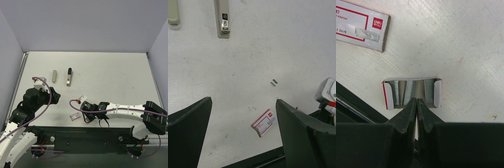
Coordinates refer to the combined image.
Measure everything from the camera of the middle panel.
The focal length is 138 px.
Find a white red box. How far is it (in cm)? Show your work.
Location: (263, 122)
Endpoints: (256, 130), (273, 115)
Size in pixels = √((273 - 256)² + (130 - 115)²) = 23 px
True size ≈ 6.0 cm
Depth = focal length · true size / size in pixels = 138 · 6.0 / 23 = 36.0 cm
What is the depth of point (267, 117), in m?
0.362
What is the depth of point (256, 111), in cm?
36.7
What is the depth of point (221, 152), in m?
0.320
